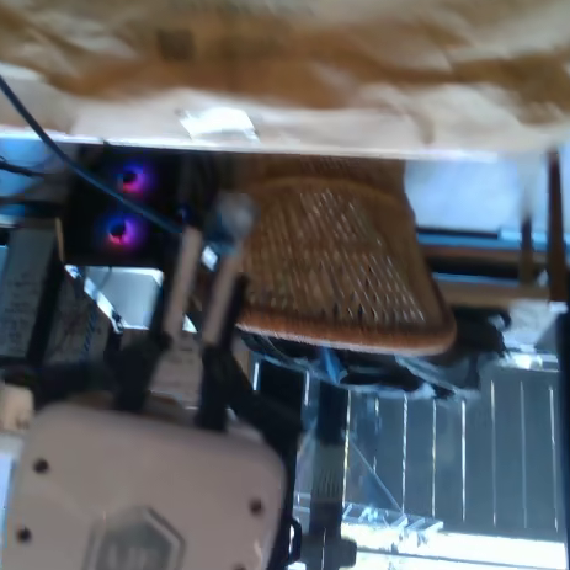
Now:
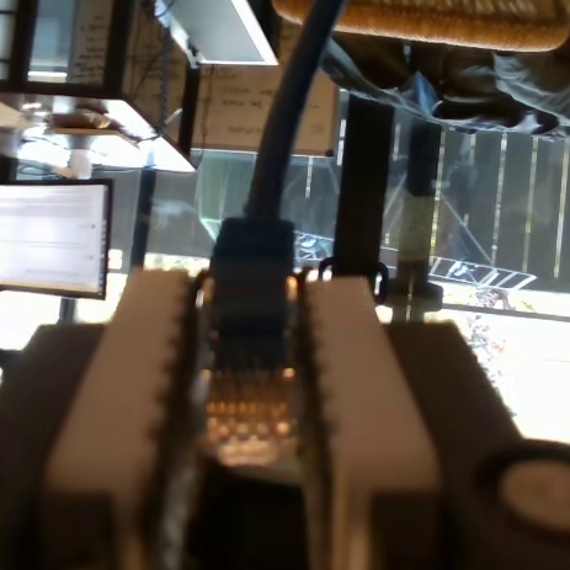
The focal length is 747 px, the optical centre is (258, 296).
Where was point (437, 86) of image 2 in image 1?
[342, 358]
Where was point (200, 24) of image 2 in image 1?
[124, 298]
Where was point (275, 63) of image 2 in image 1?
[192, 330]
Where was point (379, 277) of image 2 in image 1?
[293, 531]
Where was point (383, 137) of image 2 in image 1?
[294, 391]
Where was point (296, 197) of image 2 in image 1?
hidden
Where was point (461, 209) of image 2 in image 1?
[369, 454]
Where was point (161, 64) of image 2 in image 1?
[87, 328]
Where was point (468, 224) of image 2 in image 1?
[377, 469]
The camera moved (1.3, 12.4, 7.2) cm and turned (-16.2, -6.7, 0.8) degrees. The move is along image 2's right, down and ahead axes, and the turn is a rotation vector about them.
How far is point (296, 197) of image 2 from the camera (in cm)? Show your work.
Match in image 1: hidden, so can't triangulate
Depth by eye ≈ 310.5 cm
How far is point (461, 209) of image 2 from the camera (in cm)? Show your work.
Match in image 1: (369, 454)
Lens distortion: small
Without the rotation = (369, 454) rotated by (16.2, 6.7, -0.8) degrees = (459, 239)
Disparity in y = 239 - 209 = 30 px
Pixels from centre = 239 - 296 = -57 px
Depth = (focal length * move down - pixels from centre * move ahead) / disparity = (747 * 12.4 - (-57) * 7.2) / 30 = (9262.8 - (-410.4)) / 30 = 9673.2 / 30 = 322.4 cm
